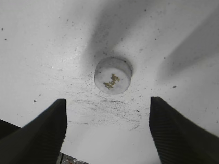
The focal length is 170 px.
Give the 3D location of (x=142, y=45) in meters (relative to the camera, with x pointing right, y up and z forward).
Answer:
(0.023, 0.021, 0.119)

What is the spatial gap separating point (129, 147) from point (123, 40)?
0.479 feet

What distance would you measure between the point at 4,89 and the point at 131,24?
149 mm

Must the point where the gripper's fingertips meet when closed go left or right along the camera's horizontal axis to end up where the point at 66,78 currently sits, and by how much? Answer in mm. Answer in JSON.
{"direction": "left", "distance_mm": 38}

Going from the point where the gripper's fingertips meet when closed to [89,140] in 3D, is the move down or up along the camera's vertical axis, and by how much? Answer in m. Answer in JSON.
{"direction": "down", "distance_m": 0.058}

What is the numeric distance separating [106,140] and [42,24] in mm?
151

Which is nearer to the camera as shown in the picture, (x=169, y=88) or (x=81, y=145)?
(x=169, y=88)

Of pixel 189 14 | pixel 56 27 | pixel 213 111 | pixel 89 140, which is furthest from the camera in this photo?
pixel 89 140

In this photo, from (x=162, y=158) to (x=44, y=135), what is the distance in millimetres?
67

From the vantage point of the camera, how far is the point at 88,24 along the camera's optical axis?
0.116 metres

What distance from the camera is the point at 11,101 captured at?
0.615 feet

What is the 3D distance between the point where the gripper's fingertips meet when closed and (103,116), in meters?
0.060

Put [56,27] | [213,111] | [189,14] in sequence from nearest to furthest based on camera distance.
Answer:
[189,14], [56,27], [213,111]

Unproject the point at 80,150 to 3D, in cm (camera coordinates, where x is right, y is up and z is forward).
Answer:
(-4.1, -10.5, 23.5)

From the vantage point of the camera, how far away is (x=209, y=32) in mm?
106

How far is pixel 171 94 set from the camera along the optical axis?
143 mm

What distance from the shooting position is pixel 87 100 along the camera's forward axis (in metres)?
0.165

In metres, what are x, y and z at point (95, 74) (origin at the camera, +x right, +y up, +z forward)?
(-0.012, 0.001, 0.131)

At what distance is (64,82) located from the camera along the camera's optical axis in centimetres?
15.5

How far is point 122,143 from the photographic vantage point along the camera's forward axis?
206 millimetres

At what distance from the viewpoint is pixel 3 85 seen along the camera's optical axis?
0.172 m

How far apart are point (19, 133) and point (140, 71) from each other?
9.2cm

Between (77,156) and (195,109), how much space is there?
7.16 inches

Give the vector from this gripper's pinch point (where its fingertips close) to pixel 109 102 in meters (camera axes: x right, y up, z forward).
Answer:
(0.000, -0.001, 0.042)

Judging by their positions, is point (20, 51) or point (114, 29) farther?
point (20, 51)

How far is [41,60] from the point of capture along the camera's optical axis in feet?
0.470

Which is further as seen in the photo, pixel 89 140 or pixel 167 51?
pixel 89 140
